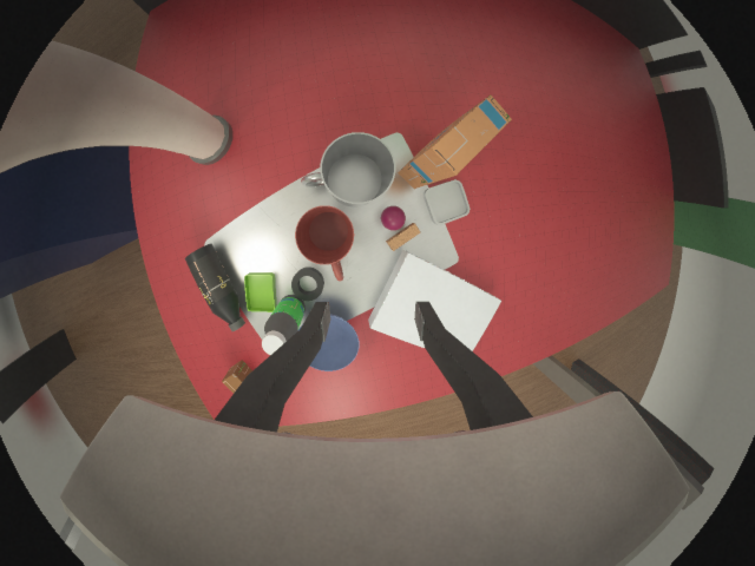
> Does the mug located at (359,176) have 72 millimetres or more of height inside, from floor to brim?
Yes.
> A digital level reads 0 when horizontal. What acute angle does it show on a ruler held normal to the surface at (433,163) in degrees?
0 deg.
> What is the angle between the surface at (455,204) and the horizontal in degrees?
0 deg.
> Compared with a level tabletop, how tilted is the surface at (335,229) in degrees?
0 deg.
